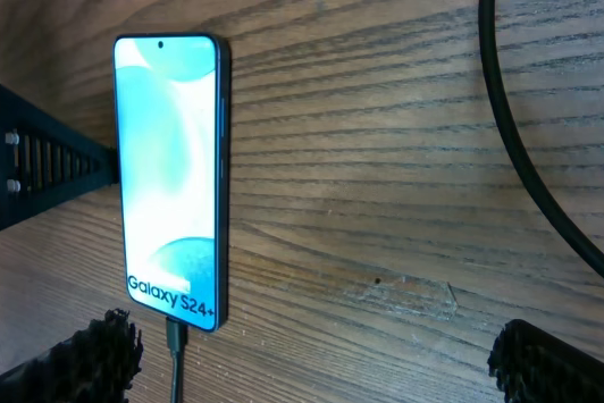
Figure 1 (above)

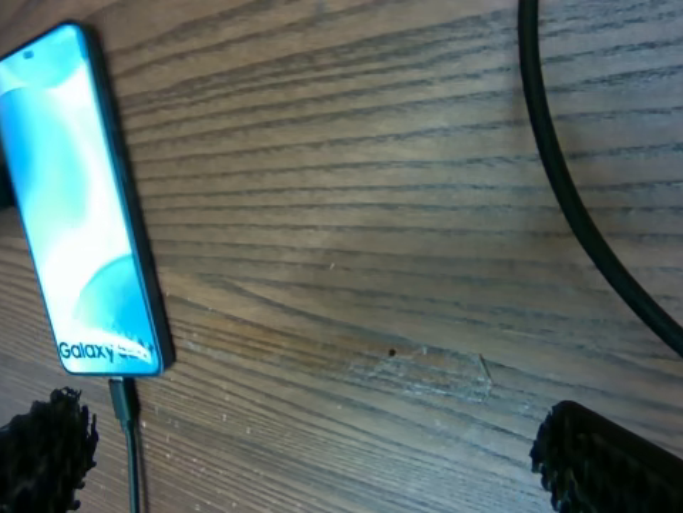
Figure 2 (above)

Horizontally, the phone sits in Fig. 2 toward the left.
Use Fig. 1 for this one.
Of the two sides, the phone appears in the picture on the left.
